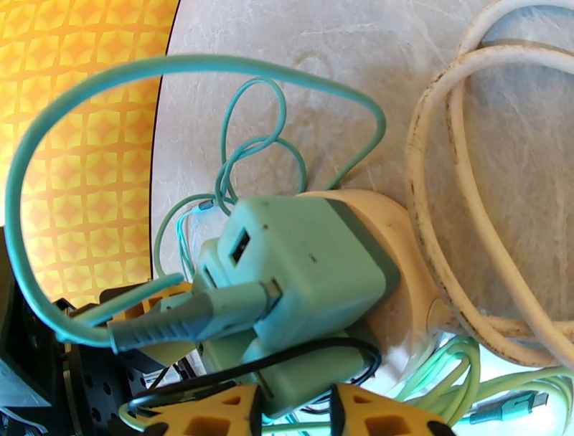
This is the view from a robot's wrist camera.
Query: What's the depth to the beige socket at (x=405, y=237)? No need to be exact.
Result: 4 in
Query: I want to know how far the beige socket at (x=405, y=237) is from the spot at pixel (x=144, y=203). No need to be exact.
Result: 22 in
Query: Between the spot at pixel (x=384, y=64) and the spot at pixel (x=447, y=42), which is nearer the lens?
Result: the spot at pixel (x=447, y=42)
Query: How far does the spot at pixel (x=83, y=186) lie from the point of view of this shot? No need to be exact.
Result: 17 in
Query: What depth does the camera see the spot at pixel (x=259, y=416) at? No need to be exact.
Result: 3 in
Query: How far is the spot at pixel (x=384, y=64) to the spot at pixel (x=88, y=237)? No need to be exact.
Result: 23 in
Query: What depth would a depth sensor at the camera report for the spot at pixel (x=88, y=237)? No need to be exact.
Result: 19 in
